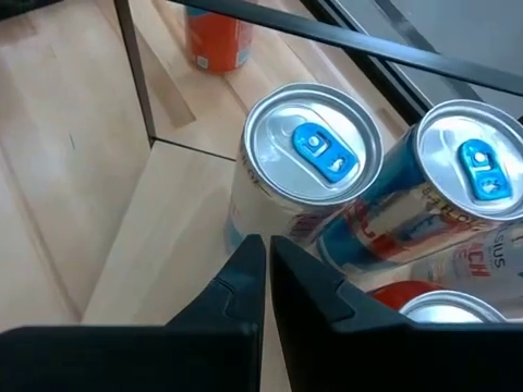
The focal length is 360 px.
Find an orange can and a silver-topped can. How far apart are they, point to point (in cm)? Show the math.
Orange can: pixel (218, 34), depth: about 31.0 cm
Silver-topped can: pixel (463, 180), depth: about 13.1 cm
Offset in the image plane: about 16.9 cm
Depth offset = 31.0 - 13.1 = 17.9 cm
Straight-line distance = sqrt(offset in the image plane^2 + depth offset^2) = sqrt(16.9^2 + 17.9^2) = 24.6 cm
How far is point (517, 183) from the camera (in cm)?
13.1
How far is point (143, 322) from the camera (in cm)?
22.5
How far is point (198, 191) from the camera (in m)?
0.263
